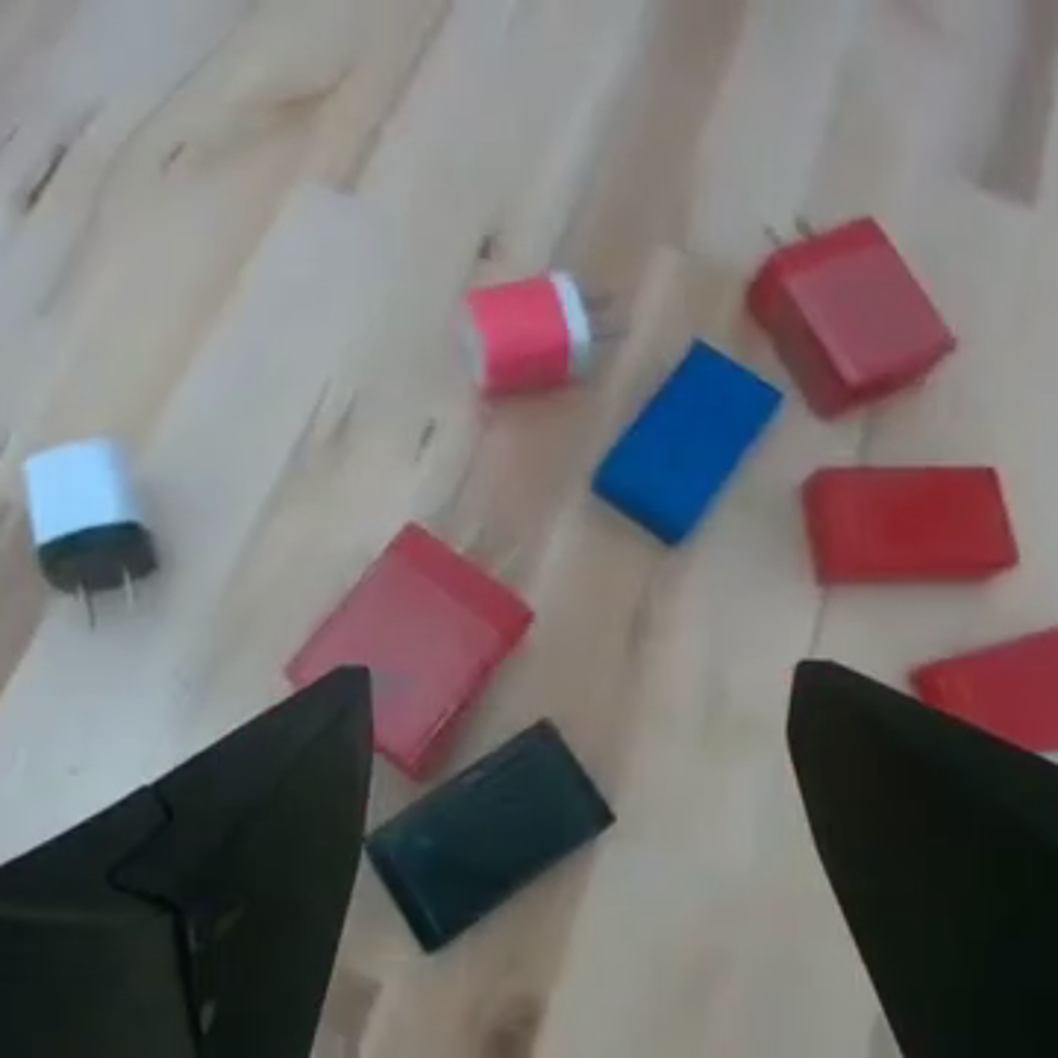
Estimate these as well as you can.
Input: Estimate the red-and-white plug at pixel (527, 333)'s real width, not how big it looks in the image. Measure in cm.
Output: 3.5 centimetres
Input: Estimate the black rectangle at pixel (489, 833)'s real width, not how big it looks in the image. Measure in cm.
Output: 3.4 centimetres
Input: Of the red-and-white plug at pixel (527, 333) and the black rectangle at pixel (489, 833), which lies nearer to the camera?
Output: The black rectangle
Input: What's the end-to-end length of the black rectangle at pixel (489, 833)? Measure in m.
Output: 0.060 metres
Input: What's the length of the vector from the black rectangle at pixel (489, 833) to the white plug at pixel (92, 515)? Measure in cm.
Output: 13.7 centimetres
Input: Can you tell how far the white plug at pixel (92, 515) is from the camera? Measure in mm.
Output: 259 millimetres
